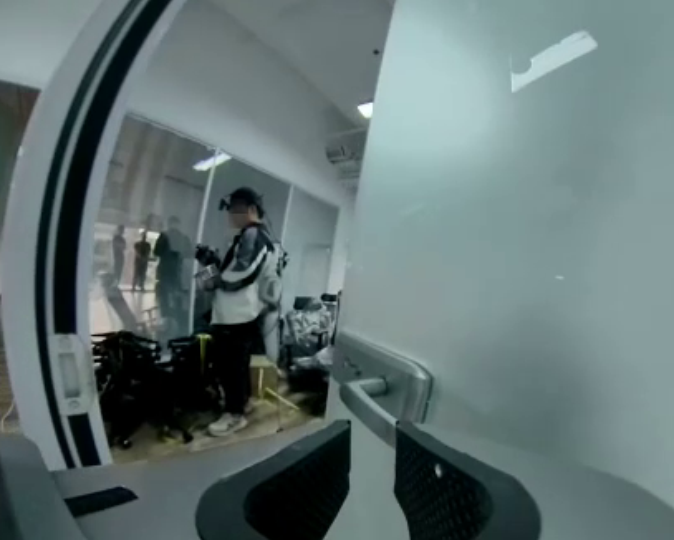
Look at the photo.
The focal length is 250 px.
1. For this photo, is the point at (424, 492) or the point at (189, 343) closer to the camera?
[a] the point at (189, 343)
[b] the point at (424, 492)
[b] the point at (424, 492)
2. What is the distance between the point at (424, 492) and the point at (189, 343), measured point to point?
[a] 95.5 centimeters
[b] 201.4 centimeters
[b] 201.4 centimeters
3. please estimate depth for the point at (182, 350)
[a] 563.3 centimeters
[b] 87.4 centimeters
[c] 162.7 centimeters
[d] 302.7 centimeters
[c] 162.7 centimeters
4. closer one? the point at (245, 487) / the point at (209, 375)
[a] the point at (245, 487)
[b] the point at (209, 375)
[a] the point at (245, 487)
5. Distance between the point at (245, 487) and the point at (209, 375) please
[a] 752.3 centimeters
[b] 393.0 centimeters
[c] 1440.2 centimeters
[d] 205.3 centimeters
[d] 205.3 centimeters
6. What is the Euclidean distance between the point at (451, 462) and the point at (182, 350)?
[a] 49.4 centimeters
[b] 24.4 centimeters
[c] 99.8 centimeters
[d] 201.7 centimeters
[d] 201.7 centimeters
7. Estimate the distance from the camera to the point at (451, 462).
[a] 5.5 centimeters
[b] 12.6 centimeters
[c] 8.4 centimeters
[a] 5.5 centimeters
